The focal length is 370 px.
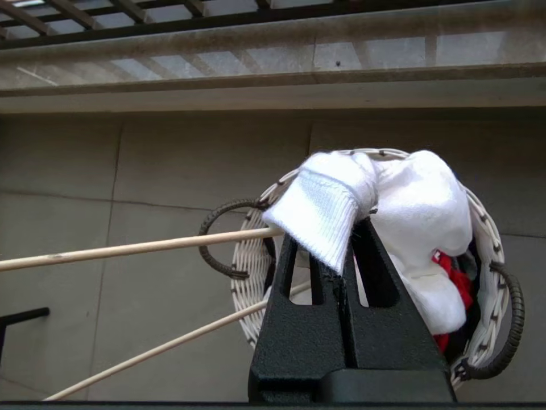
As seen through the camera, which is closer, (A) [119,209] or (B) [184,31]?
(B) [184,31]

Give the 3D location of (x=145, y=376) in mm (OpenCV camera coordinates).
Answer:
(-351, 477, 1042)

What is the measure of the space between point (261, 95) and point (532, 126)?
0.570 m

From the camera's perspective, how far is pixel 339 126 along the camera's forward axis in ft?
2.918

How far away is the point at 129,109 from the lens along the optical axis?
1.038m

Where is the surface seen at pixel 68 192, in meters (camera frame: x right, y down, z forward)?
(-0.662, -0.041, 1.236)

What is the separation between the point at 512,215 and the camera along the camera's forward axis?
732 mm

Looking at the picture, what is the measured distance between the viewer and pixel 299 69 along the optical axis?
632mm

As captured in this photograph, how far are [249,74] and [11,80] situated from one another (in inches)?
28.80

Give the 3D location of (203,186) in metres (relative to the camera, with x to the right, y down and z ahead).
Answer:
(-0.191, -0.051, 1.039)

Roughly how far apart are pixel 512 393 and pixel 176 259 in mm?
846

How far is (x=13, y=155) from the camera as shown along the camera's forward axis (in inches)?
53.85

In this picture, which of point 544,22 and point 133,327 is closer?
point 544,22

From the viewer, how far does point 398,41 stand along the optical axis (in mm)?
566

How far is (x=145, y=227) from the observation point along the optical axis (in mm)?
1100

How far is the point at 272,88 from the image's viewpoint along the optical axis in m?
0.739

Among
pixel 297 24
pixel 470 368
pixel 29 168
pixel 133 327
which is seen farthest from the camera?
pixel 29 168

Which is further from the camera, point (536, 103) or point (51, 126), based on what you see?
point (51, 126)

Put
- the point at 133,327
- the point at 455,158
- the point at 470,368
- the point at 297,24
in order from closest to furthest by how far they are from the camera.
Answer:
1. the point at 470,368
2. the point at 297,24
3. the point at 455,158
4. the point at 133,327

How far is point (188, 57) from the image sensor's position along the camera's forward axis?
736mm

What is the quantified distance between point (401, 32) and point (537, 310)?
0.593 meters

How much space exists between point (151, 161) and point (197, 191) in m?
0.189

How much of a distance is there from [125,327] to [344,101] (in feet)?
2.849
